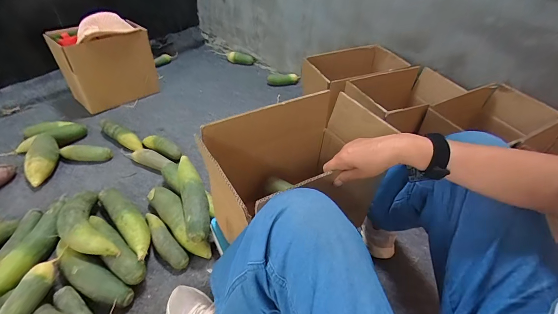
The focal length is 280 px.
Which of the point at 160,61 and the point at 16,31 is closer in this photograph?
the point at 16,31

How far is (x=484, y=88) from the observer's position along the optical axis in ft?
2.996

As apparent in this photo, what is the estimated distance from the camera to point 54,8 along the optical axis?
1.131 m

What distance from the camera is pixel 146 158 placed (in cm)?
96.3

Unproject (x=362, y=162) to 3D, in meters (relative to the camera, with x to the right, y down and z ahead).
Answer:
(0.126, 0.008, 0.429)

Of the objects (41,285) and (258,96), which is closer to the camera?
(41,285)

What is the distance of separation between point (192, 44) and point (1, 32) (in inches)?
30.74

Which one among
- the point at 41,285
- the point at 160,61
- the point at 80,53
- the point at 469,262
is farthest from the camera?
the point at 160,61

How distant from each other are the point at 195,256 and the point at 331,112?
19.91 inches

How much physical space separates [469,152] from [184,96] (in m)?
1.123

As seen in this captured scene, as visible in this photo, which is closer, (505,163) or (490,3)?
(505,163)

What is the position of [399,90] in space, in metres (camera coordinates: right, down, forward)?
(0.427, -0.236, 1.008)

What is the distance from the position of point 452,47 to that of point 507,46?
16.8cm

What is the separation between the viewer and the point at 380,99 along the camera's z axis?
3.347 ft

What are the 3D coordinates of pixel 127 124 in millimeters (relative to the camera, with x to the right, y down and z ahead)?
(-590, -126, 1098)

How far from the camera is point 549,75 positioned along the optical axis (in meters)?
0.868

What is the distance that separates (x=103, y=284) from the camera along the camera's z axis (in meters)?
0.646

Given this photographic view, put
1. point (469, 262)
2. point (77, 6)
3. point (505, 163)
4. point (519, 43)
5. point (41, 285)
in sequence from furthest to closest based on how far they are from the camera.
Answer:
point (77, 6), point (519, 43), point (41, 285), point (469, 262), point (505, 163)

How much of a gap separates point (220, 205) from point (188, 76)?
90.9cm

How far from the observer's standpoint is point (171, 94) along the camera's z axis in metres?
1.252

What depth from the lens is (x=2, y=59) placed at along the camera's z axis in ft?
3.619

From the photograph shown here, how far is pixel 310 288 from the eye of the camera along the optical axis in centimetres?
30.0

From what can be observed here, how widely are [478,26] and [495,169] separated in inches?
33.61
